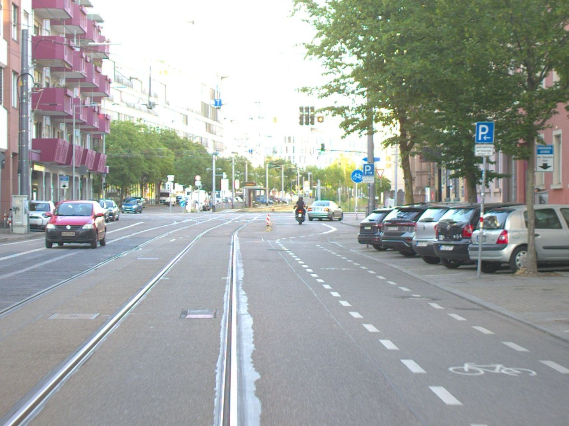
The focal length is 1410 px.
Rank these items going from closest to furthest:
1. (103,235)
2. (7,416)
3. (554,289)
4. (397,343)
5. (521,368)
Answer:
(7,416), (521,368), (397,343), (554,289), (103,235)

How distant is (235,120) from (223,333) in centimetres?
4699

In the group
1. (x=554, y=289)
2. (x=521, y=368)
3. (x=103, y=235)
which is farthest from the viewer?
(x=103, y=235)

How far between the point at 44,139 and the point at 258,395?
219 ft

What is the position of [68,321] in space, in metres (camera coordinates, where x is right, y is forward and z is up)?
(-2.67, 17.34, -1.33)

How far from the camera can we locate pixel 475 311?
2050cm

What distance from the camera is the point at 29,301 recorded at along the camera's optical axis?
20554 millimetres

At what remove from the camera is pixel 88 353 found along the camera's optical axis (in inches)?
542

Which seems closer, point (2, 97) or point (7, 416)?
point (7, 416)

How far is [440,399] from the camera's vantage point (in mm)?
11039

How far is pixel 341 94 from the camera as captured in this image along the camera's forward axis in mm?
46014

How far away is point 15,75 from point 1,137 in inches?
264

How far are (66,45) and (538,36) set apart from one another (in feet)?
172

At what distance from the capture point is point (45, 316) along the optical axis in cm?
1814

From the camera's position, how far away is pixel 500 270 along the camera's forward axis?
30.1m

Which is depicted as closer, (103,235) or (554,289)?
(554,289)

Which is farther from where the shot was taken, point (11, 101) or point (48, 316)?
point (11, 101)

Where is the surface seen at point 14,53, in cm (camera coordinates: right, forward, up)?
(-1281, 6656, 754)

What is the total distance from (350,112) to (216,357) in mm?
34064

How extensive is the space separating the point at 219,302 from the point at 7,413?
1059 cm

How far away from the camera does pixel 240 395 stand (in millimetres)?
11264

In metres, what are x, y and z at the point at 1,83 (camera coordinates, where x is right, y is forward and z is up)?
(-12.66, 62.83, 5.75)

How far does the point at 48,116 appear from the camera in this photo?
77.3m
